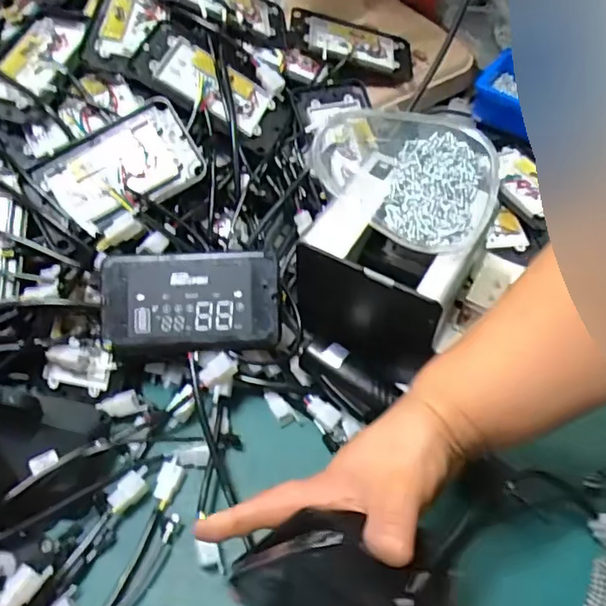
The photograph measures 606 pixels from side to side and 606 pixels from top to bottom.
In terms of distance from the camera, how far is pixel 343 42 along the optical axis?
70.2 cm

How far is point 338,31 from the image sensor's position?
0.714m

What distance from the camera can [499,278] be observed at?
0.477 m

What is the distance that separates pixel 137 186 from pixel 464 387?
343 mm

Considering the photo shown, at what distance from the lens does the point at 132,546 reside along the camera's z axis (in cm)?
46.6

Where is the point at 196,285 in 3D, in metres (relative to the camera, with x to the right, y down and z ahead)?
(-0.093, -0.016, 0.498)

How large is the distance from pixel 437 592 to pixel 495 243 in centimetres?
40.3

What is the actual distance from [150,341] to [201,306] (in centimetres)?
5.3

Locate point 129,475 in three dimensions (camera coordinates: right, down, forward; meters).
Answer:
(-0.142, 0.142, 0.469)

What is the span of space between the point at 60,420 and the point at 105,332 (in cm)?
8.0

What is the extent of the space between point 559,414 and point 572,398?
1.2cm

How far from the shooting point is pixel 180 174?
1.739ft

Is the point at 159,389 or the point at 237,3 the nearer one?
the point at 159,389

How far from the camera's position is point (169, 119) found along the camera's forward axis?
0.540 m

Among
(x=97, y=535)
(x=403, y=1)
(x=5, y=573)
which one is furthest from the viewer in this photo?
(x=403, y=1)

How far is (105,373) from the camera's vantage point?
0.523 meters

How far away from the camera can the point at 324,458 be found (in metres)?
0.495

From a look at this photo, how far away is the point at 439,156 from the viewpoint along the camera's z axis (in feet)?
1.582

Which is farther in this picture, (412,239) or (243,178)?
(243,178)

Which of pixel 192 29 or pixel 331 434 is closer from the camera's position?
pixel 331 434

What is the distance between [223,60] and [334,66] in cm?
15.4

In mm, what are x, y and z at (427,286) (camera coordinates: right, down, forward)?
(98, -13, 449)

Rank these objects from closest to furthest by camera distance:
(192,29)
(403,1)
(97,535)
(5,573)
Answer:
(5,573) → (97,535) → (192,29) → (403,1)
